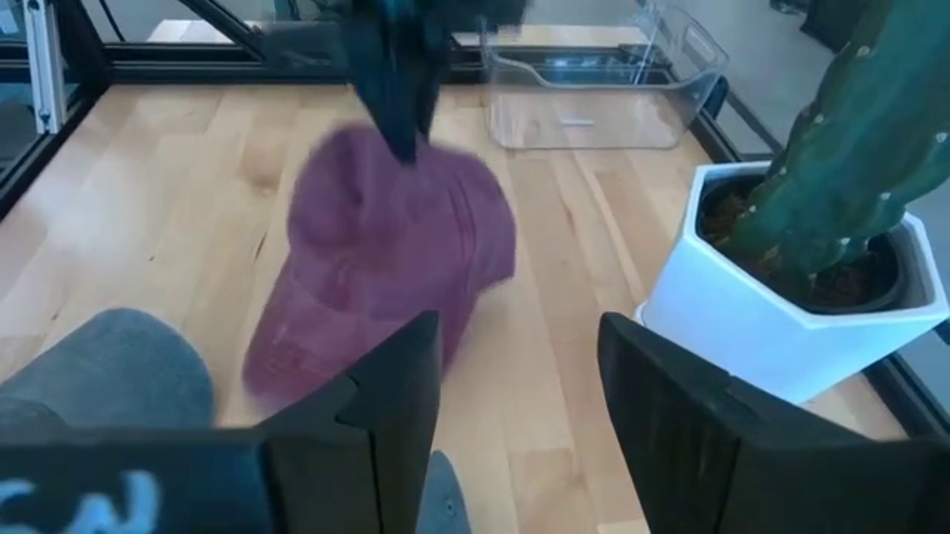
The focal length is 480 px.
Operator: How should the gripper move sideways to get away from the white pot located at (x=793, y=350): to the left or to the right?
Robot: left
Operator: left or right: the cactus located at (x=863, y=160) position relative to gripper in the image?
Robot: right
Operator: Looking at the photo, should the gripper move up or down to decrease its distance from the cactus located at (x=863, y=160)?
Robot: up
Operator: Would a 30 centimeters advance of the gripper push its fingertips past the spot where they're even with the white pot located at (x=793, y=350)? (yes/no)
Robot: yes
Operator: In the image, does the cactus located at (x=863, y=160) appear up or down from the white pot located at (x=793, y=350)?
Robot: up
